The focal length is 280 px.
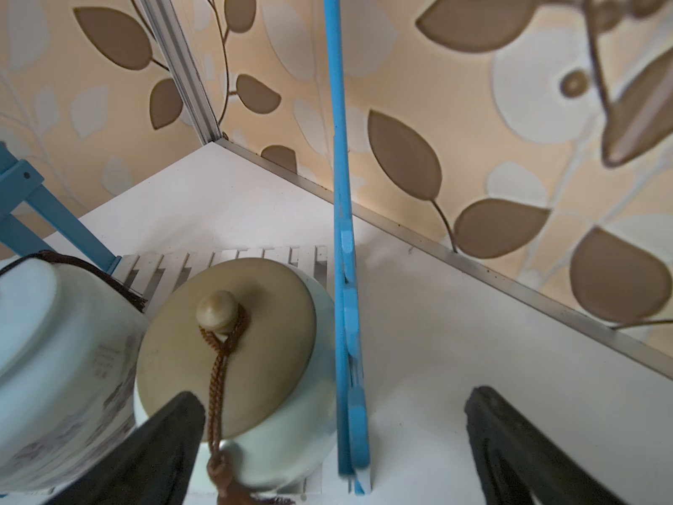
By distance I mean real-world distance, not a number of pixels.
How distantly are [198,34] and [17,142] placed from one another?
0.297 metres

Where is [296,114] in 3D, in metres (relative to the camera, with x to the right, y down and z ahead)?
(-0.053, -0.168, 0.365)

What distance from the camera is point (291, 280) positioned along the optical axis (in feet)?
0.579

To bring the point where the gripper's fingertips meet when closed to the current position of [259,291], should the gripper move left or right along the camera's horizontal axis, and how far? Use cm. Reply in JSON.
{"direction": "left", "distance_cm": 4.4}

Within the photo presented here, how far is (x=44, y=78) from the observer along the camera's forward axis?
15.28 inches

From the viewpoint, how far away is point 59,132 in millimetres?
422

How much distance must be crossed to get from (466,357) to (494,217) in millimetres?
129

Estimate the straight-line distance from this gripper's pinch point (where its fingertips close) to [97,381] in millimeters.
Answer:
176

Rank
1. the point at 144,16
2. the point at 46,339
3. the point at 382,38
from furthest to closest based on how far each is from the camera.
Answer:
the point at 144,16, the point at 382,38, the point at 46,339

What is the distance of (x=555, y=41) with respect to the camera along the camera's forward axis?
0.181 meters

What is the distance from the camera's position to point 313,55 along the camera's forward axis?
29.4 cm

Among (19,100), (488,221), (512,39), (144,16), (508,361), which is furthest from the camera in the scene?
(144,16)

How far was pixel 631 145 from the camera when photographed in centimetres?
19.2

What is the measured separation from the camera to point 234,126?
18.78 inches

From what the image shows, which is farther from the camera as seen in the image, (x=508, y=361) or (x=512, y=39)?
(x=508, y=361)

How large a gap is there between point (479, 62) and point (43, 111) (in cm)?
57.2

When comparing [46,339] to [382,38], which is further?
[382,38]

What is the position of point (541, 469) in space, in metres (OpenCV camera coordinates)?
(0.046, 0.046, 0.066)

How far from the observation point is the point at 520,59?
196mm

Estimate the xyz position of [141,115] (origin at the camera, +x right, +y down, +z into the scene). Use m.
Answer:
(-0.353, -0.231, 0.496)

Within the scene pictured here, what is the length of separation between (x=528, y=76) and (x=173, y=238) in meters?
0.413

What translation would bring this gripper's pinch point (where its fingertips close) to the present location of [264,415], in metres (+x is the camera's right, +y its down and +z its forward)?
(-0.034, 0.026, 0.043)

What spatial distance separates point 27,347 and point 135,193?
36.5 centimetres

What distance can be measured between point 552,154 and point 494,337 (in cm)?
15.7

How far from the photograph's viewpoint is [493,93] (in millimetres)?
217

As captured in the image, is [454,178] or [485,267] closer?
[454,178]

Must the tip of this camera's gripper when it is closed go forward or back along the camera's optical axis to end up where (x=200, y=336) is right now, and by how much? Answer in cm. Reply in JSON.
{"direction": "forward", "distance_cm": 5.8}
